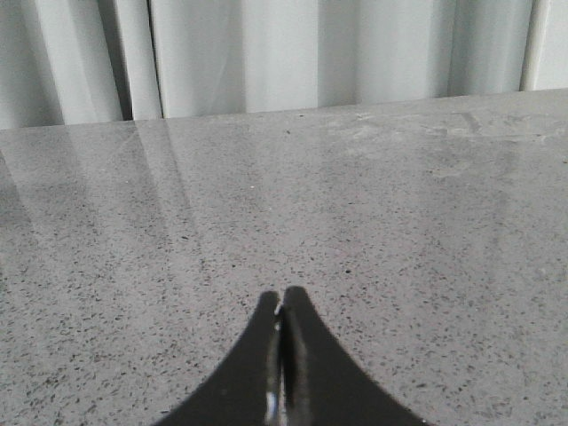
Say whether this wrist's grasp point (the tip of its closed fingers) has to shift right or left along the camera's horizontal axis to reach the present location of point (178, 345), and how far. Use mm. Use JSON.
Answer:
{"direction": "left", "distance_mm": 56}

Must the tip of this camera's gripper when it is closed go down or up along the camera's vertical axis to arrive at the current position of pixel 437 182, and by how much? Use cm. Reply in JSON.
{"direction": "up", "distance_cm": 5.0}

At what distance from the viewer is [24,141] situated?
1.917 ft

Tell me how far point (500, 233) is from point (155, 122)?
0.489m

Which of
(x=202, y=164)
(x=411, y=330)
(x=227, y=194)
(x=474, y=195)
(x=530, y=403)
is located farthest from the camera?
(x=202, y=164)

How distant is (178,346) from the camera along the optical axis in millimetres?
225

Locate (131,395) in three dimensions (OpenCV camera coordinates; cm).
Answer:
(-6.8, 8.7, 20.0)

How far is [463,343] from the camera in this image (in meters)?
0.214

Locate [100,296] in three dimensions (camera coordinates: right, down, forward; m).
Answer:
(-0.110, 0.057, 0.267)

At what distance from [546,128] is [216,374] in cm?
52.7

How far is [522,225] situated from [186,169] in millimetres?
310

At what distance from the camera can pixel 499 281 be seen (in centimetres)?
25.4

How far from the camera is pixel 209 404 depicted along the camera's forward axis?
0.066 metres

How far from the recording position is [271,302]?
103 millimetres

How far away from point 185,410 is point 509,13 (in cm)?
69.3

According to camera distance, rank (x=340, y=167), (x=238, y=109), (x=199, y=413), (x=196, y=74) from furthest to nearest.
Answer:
(x=238, y=109)
(x=196, y=74)
(x=340, y=167)
(x=199, y=413)

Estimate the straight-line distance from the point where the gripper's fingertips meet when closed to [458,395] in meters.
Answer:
0.114

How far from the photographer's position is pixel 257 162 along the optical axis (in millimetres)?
459

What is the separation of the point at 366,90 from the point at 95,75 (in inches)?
15.49

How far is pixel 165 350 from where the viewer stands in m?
0.224

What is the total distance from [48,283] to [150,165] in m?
0.211

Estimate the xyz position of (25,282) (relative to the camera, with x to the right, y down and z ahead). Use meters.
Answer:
(-0.166, 0.052, 0.287)

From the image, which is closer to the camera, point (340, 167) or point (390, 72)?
point (340, 167)

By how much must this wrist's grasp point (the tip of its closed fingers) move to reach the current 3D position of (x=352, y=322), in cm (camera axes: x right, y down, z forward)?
(3.5, 3.2, 11.6)

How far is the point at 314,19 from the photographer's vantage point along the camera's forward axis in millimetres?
599

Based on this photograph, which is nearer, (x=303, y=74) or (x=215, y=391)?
(x=215, y=391)

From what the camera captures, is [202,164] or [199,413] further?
[202,164]
